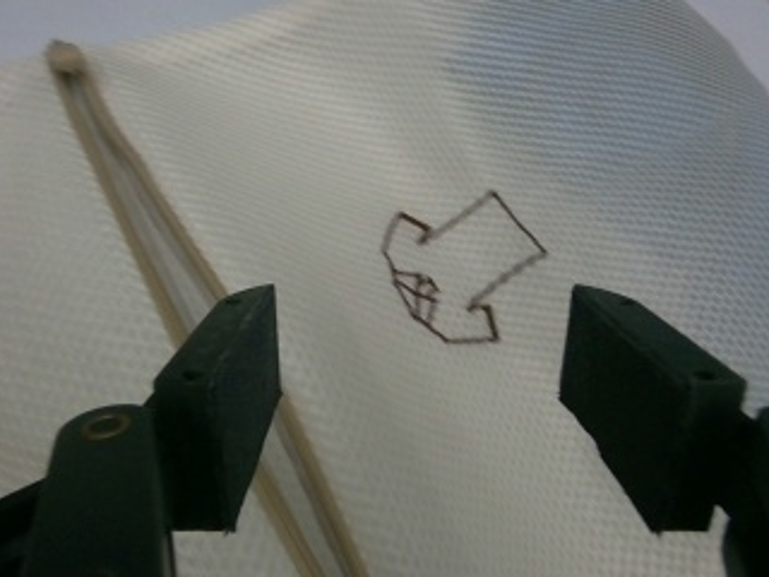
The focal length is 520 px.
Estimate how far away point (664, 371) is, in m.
0.073
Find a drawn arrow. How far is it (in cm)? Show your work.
Position in the image: (486, 224)
Edge pixels: (396, 288), (546, 253)
Span in the image = sqrt((546 - 396)^2 + (288 - 253)^2) = 154 px
True span: about 6.2 cm
Distance from the camera = focal length * true span / span in the image = 520 * 6.2 / 154 = 20.9 cm
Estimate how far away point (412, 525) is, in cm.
16.7
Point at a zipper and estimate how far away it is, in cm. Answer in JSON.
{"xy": [179, 277], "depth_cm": 17.7}
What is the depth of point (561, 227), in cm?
20.9
